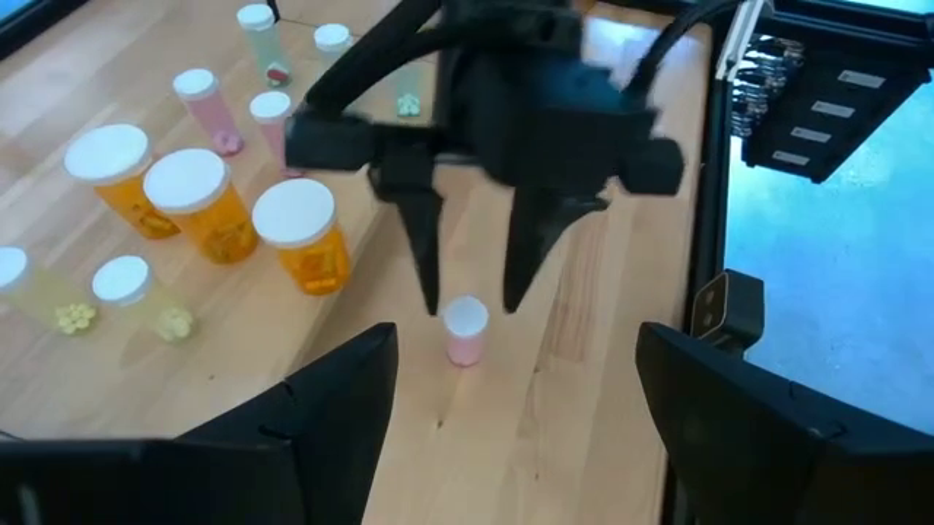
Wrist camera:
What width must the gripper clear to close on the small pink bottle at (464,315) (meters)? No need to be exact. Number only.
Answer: 0.02
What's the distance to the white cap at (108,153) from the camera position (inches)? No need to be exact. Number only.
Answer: 11
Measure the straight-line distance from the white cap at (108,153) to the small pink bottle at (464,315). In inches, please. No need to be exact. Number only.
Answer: 9
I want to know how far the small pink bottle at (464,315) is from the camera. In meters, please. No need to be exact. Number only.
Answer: 0.29
